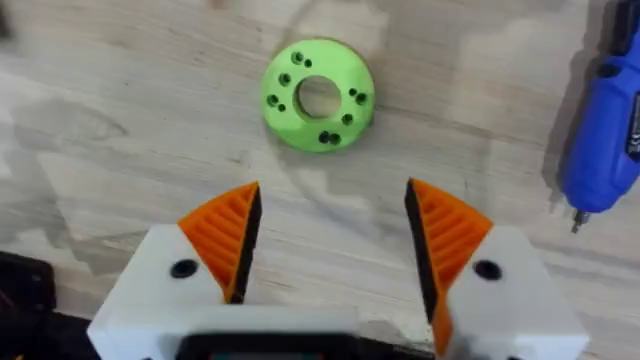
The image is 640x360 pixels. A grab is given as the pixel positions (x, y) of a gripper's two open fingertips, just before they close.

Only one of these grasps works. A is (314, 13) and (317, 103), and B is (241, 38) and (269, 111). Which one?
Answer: A

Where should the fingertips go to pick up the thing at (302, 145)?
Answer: [[257, 62], [316, 94]]

